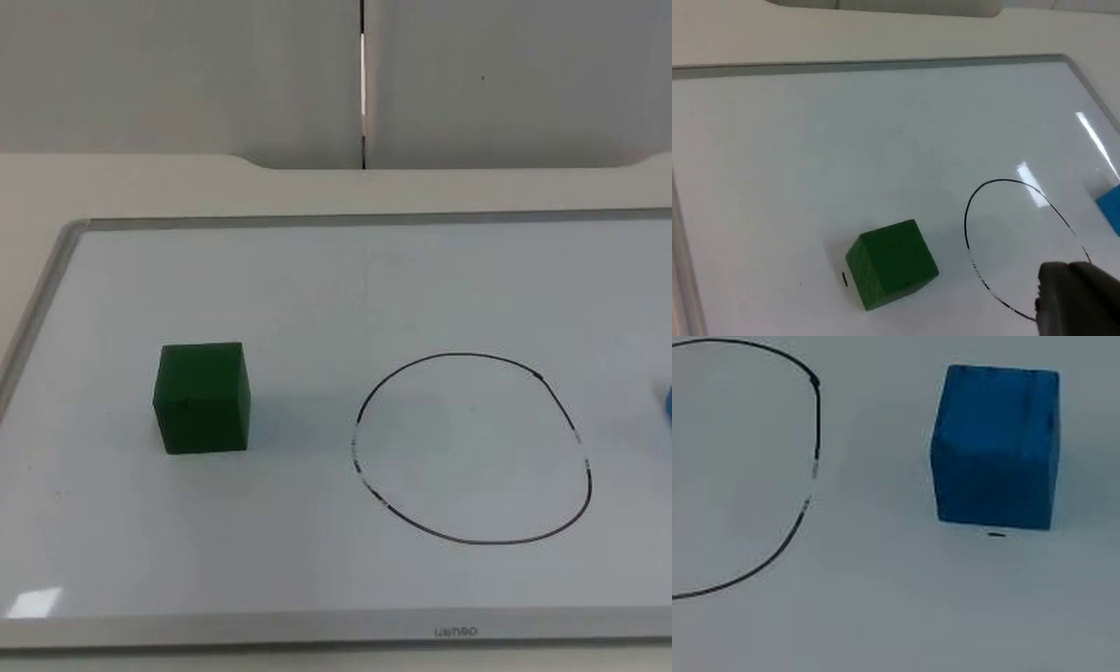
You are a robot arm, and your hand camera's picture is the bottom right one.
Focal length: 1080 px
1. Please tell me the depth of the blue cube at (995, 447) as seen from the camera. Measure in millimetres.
431 millimetres
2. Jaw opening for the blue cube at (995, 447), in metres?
0.051 metres
